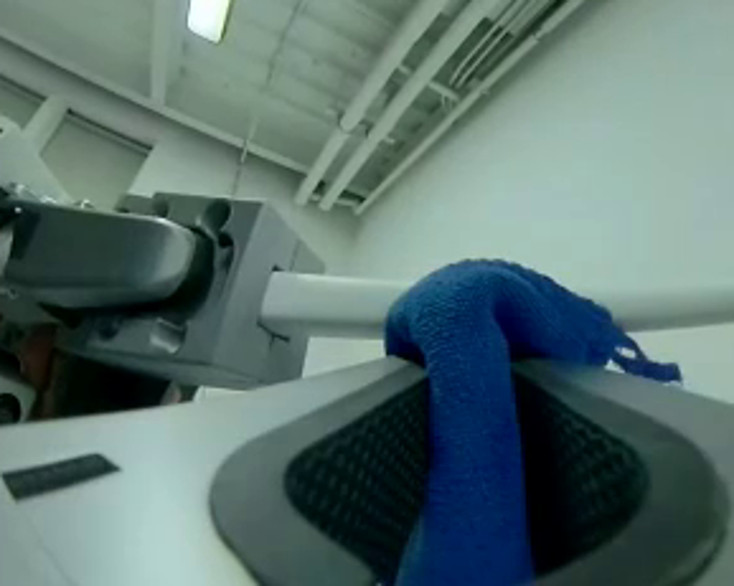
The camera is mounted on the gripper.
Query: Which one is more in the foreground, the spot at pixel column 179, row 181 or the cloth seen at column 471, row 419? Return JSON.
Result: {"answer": "cloth seen at column 471, row 419"}
